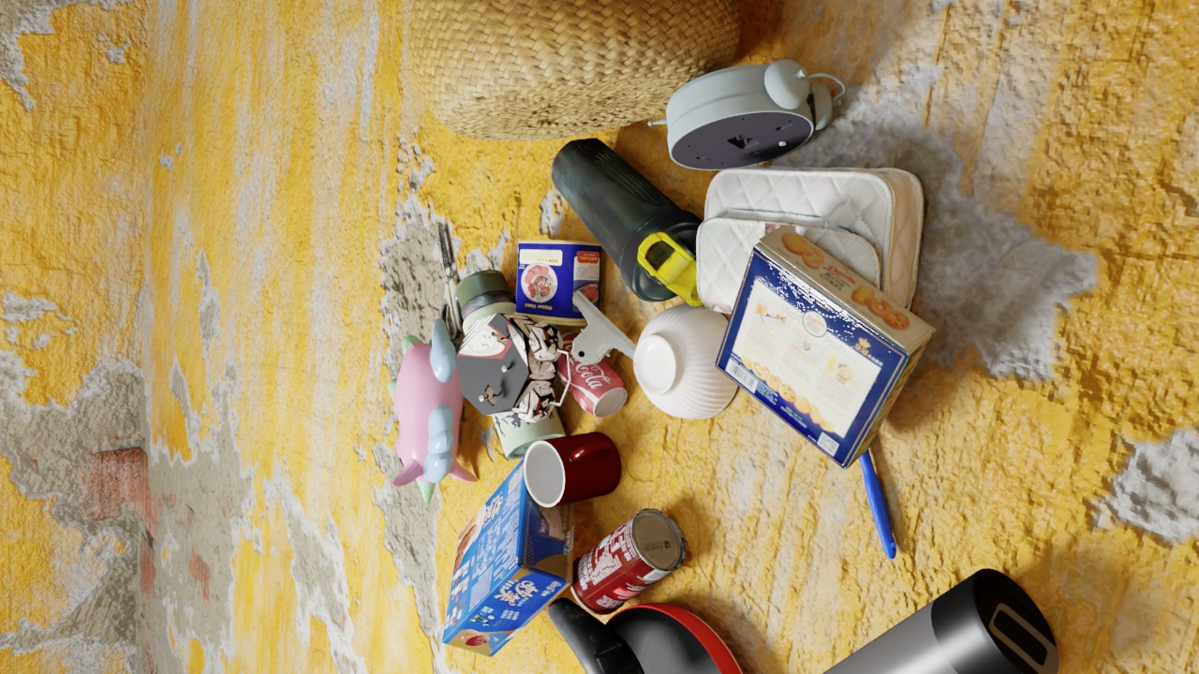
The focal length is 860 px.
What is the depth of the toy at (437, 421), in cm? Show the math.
Opposite edges: (404, 338), (429, 497)
True size parallel to the image plane: about 21.8 cm
Apparent size = sqrt((429 - 404)^2 + (497 - 338)^2) = 161 px
Distance from the camera = focal length * true size / apparent size = 860 * 21.8 / 161 = 116.4 cm
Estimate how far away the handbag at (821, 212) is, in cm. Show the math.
Opposite edges: (697, 239), (921, 239)
True size parallel to the image plane: about 19.0 cm
Apparent size = 921 - 697 = 224 px
Distance from the camera = focal length * true size / apparent size = 860 * 19.0 / 224 = 72.9 cm
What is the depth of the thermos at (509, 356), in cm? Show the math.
Opposite edges: (463, 278), (541, 440)
True size parallel to the image plane: about 22.0 cm
Apparent size = sqrt((541 - 463)^2 + (440 - 278)^2) = 180 px
Distance from the camera = focal length * true size / apparent size = 860 * 22.0 / 180 = 105.1 cm
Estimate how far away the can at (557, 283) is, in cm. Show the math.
Opposite edges: (558, 240), (559, 325)
True size parallel to the image plane: about 9.7 cm
Apparent size = sqrt((559 - 558)^2 + (325 - 240)^2) = 85 px
Distance from the camera = focal length * true size / apparent size = 860 * 9.7 / 85 = 98.1 cm
